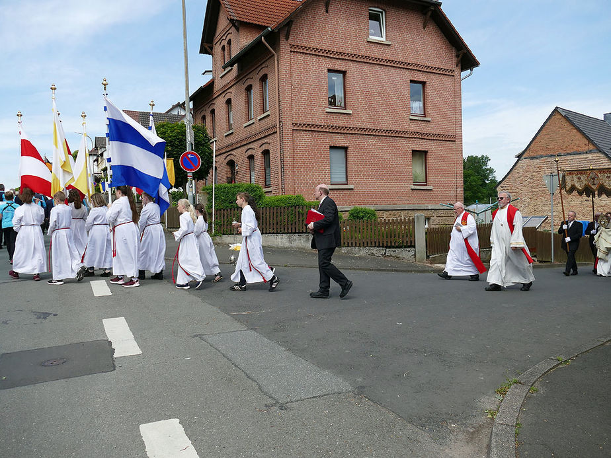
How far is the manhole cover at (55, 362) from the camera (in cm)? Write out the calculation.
Edge pixels: (41, 364), (66, 360)
Physical size ≈ 25.2 cm
Apparent size = √((66 - 41)² + (364 - 360)²) = 25 px
Focal length ≈ 500 px
Distance from the camera = focal length × physical size / apparent size = 500 × 25.2 / 25 = 504.0 cm
